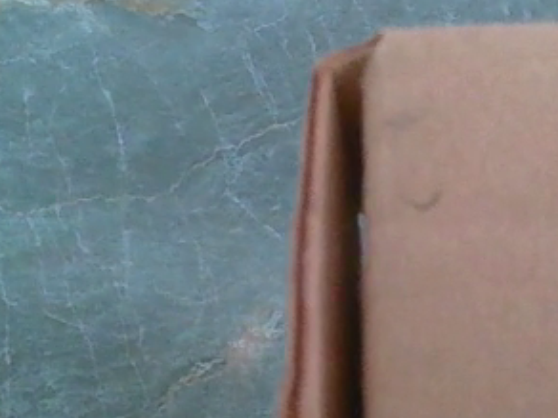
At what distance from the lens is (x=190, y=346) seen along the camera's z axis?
213mm

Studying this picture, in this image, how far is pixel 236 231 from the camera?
0.737ft

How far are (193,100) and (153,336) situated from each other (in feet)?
0.223

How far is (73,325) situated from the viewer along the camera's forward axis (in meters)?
0.199

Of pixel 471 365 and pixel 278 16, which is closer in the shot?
pixel 471 365

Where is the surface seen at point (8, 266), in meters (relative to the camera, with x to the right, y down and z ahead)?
(-0.065, 0.014, 0.194)

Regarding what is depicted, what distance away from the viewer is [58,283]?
0.653 ft

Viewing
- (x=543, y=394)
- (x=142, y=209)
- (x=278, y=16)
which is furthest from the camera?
(x=278, y=16)

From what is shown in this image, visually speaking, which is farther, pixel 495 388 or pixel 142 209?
pixel 142 209

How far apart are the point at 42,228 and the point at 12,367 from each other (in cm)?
3.5

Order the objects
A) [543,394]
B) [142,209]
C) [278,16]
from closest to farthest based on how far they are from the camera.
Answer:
[543,394]
[142,209]
[278,16]

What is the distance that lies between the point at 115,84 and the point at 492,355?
7.09 inches

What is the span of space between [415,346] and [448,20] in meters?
0.247

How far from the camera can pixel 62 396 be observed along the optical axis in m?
0.195

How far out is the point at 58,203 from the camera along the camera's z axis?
0.663ft

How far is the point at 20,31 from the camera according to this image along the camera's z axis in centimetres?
20.4

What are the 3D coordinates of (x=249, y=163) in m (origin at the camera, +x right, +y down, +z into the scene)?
(-0.008, -0.013, 0.230)

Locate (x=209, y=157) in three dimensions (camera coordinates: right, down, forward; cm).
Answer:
(-1.9, -1.4, 22.4)

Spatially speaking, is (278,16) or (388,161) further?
(278,16)

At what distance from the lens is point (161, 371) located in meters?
0.208

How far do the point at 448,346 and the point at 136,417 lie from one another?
167 millimetres

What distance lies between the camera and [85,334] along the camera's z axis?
0.200m

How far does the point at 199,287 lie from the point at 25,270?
4.5cm
